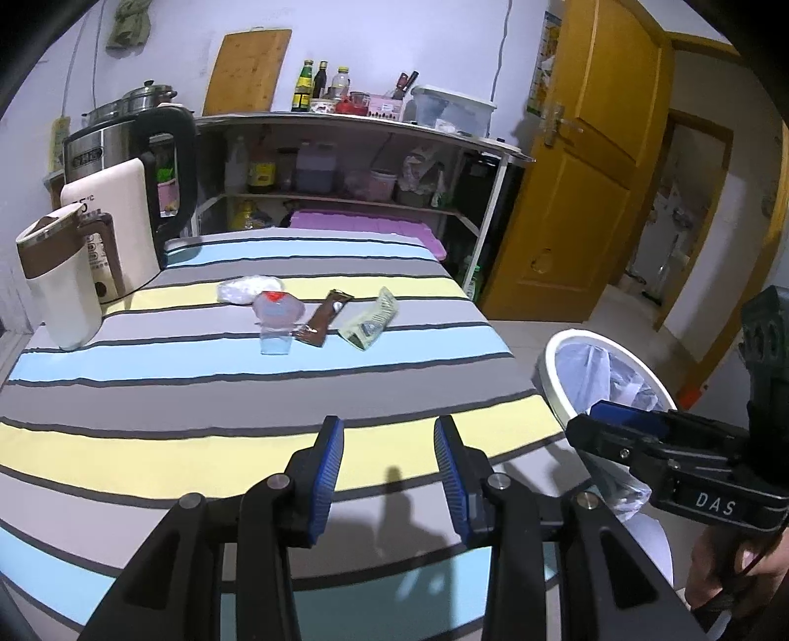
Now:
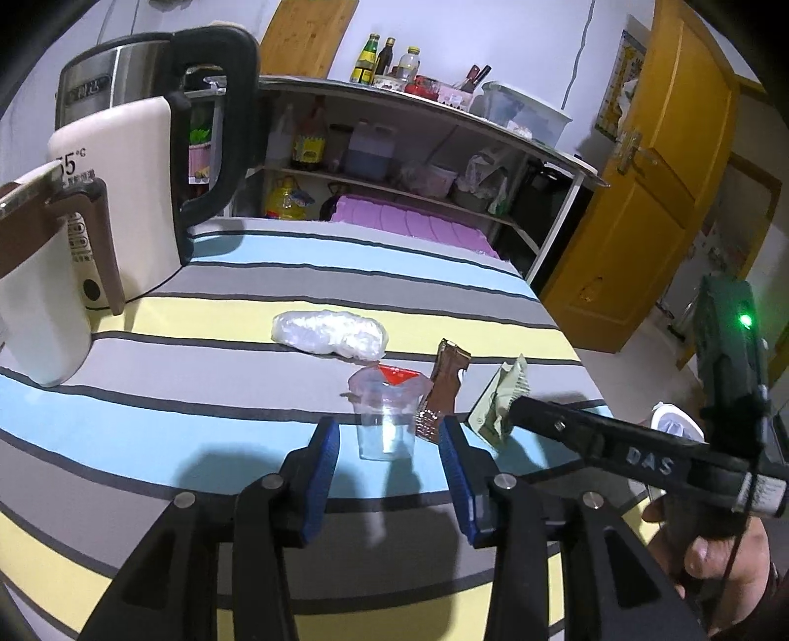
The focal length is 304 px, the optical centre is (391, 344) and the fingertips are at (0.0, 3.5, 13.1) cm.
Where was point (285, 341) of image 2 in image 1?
[224, 299]
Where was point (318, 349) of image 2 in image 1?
[243, 300]
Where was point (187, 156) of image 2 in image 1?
[157, 193]
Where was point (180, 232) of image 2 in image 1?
[158, 247]
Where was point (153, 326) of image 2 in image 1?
[144, 304]
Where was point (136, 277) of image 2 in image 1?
[131, 278]
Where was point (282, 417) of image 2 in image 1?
[218, 336]
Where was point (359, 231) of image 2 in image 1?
[287, 231]
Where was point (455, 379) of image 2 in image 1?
[332, 310]
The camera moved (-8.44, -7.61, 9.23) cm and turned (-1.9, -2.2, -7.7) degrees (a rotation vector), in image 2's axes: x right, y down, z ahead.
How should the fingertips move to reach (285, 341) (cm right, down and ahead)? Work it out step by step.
Match in image 1: (224, 299)
Lens distortion: too large to triangulate
Estimated depth: about 18.9 cm
Right of the camera: about -6.9 cm
Down from the camera: about -0.2 cm
Offset = (right, down, depth) - fingertips = (-6.9, -0.2, 18.9) - (0.0, 3.5, 13.1) = (-6.9, -3.7, 5.8) cm
Is that point where the fingertips would close? no
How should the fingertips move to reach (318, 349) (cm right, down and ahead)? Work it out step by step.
Match in image 1: (243, 300)
Lens distortion: too large to triangulate
Estimated depth: about 19.0 cm
Right of the camera = (x - centre x) * depth / focal length = (318 - 391) * 19.0 / 304 = -4.6 cm
Down from the camera = (y - centre y) * depth / focal length = (349 - 344) * 19.0 / 304 = 0.3 cm
Offset = (right, down, depth) - fingertips = (-4.6, 0.3, 19.0) - (0.0, 3.5, 13.1) = (-4.6, -3.2, 5.9) cm
Is that point where the fingertips would close? no
